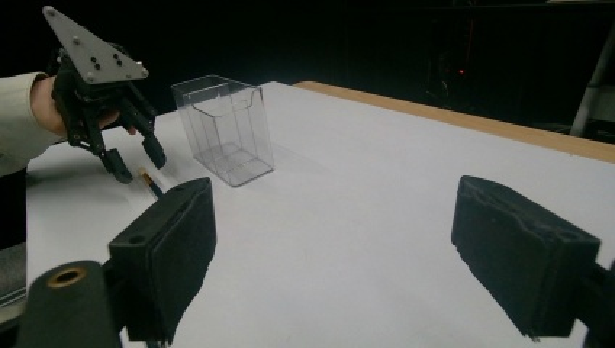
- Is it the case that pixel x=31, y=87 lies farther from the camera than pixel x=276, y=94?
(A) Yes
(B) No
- (B) No
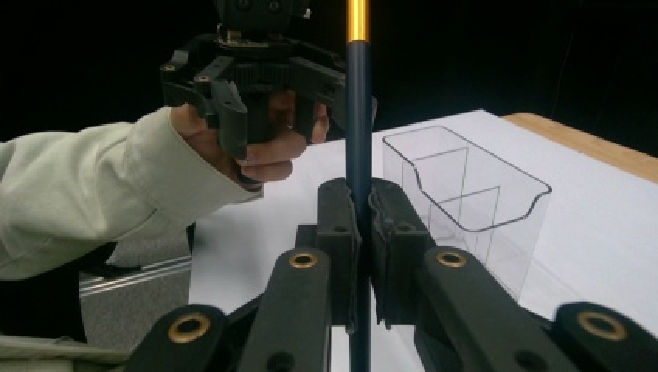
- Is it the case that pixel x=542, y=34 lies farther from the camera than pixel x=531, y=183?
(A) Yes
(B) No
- (A) Yes
